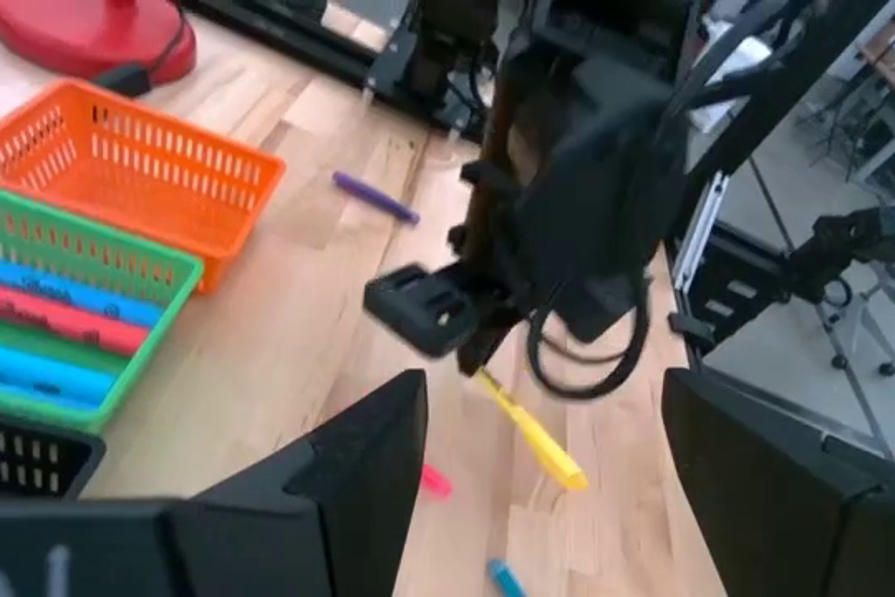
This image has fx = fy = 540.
Input: Which way should a wrist camera swing, left or right, to re-center its view from the blue marker at (x=120, y=307) to the pink marker at (x=436, y=483)?
Output: Right.
Input: Suppose someone at the camera is told the blue marker at (x=120, y=307) is rightward of the pink marker at (x=436, y=483). Were they told the truth?
Output: No.
Input: Which half of the picture would contain the part of the orange bin at (x=87, y=151), left or right, after a flip that keeps the top and bottom edges where they are?
Output: Right.
